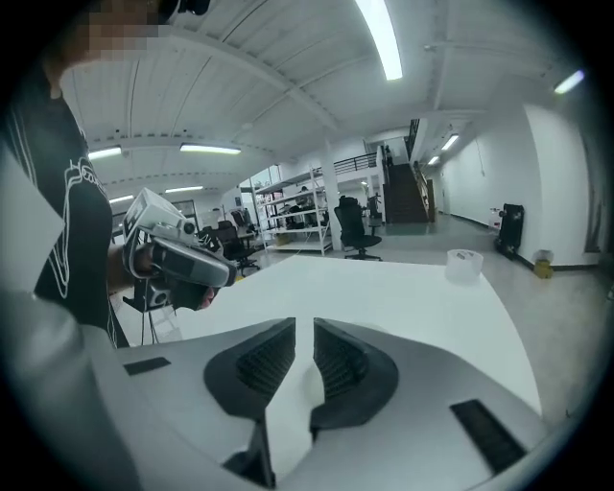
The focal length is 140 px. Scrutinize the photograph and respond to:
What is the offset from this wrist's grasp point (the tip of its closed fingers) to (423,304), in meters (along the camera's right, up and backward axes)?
(0.257, -0.072, -0.138)

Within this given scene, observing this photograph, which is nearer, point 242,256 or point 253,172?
point 242,256

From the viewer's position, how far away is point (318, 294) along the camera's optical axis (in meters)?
0.37

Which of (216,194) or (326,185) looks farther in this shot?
(216,194)

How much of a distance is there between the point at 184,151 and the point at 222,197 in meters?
2.91

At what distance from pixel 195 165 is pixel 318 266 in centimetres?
389.2

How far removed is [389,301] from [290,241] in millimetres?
3655

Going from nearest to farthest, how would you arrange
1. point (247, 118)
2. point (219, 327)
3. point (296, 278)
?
point (219, 327)
point (296, 278)
point (247, 118)

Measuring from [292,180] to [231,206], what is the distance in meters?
3.22

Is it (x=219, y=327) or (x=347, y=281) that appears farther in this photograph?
(x=347, y=281)

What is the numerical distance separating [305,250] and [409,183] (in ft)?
13.40

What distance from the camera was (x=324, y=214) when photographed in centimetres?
324.1

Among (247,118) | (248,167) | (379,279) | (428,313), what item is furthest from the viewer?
(248,167)

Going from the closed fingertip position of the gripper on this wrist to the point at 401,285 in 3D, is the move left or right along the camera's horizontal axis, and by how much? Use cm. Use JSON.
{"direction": "right", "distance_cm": 25.7}

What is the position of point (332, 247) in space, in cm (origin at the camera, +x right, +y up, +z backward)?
(59.6, -4.4, -320.4)

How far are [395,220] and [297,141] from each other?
11.798 feet

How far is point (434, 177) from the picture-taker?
12.495 feet

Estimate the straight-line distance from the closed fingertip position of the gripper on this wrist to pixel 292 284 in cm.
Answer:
34.8

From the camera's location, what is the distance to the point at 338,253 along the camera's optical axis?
2.85 meters

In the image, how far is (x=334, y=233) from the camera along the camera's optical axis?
9.940ft

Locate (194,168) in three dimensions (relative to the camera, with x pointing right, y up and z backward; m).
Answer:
(-2.726, 1.901, -2.747)

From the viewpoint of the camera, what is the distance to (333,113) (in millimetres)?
1979

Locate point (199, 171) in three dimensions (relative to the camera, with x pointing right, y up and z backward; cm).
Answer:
(-278.3, 195.3, -300.1)

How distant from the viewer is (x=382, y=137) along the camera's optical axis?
4.23 meters

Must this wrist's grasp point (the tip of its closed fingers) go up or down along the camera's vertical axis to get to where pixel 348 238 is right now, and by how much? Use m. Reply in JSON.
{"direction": "up", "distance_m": 0.171}

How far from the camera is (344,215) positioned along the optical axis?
220.5 centimetres

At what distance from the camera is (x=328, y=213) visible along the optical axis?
125.85 inches
